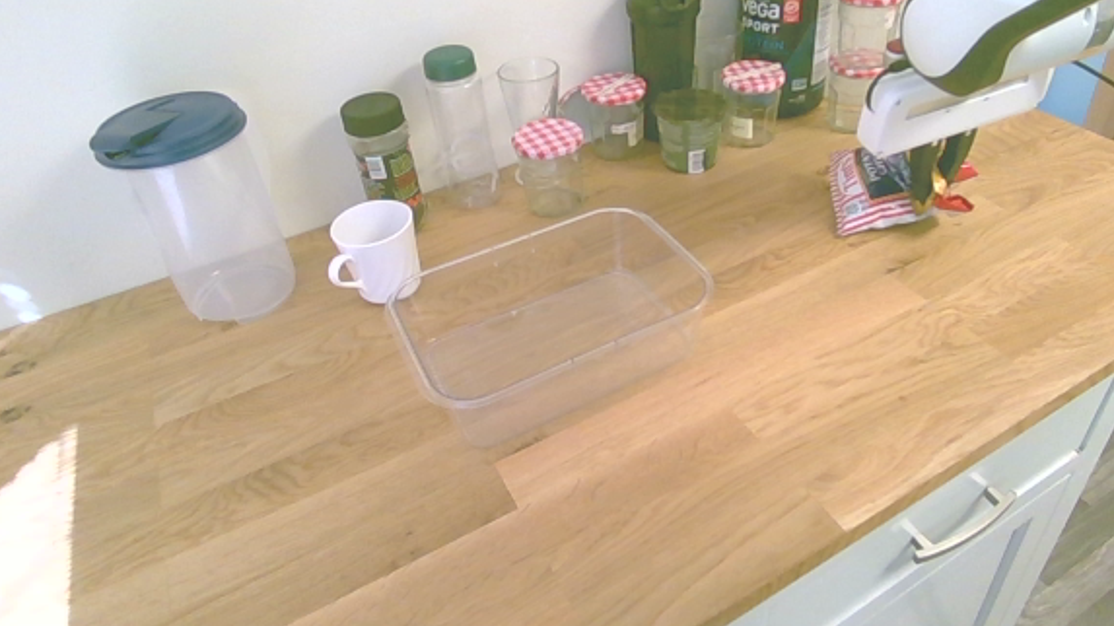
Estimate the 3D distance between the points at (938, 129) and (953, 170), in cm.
8.7
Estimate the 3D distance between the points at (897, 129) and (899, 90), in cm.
4.2
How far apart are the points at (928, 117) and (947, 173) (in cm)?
12.0
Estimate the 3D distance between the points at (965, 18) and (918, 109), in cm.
19.8
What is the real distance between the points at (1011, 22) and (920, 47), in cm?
7.6
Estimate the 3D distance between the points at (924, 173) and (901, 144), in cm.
7.2
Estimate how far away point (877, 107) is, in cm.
71.6
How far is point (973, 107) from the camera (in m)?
0.743
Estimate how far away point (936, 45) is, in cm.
55.9
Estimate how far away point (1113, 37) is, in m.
0.567
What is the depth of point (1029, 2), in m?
0.489
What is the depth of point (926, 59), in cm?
57.2
